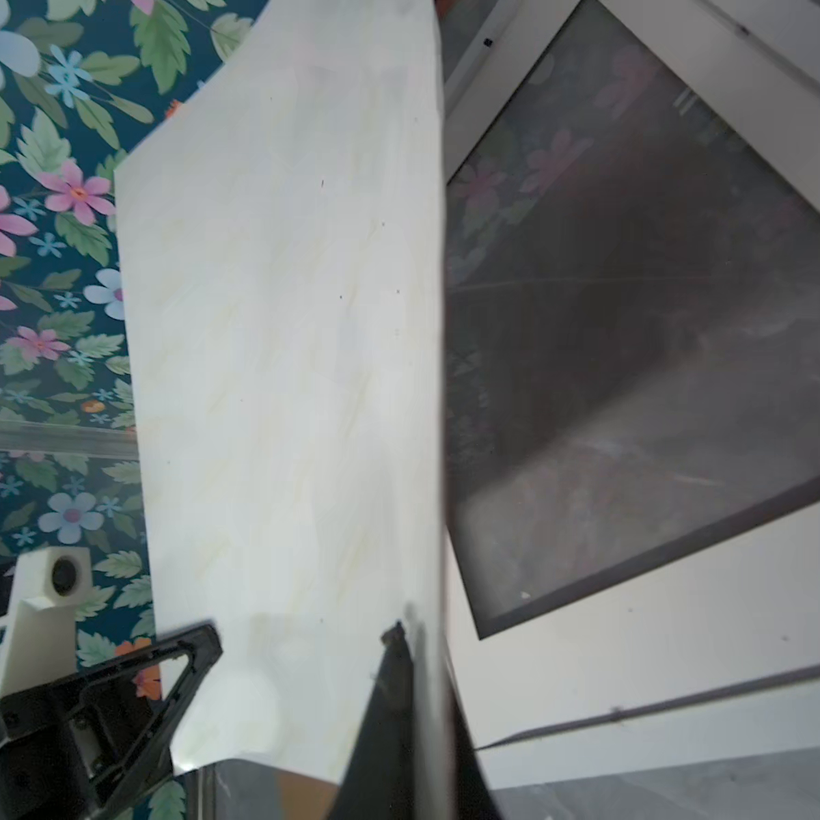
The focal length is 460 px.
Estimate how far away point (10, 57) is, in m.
0.422
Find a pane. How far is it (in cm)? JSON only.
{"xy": [692, 368], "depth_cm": 23.0}
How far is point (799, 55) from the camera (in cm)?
21.1
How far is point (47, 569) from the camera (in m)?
0.257
